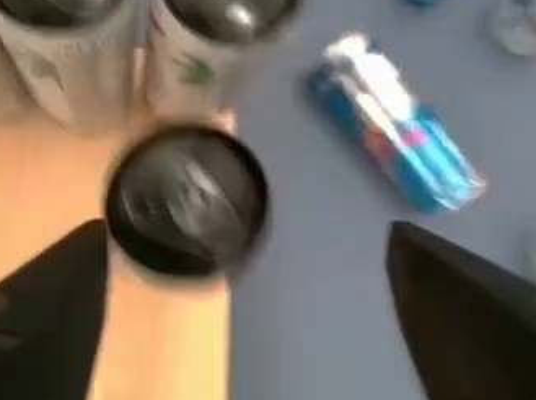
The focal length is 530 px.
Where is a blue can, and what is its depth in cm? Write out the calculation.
Location: (359, 95)
Endpoints: (325, 54), (465, 202)
Apparent size = sqrt((465 - 325)**2 + (202 - 54)**2) = 204 px
Real size ~ 13.4 cm
Depth = focal length * real size / apparent size = 530 * 13.4 / 204 = 34.8 cm
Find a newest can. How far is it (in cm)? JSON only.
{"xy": [225, 4], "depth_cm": 17.7}
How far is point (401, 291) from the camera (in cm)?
9.6
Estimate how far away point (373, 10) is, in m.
0.413
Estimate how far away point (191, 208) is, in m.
0.151
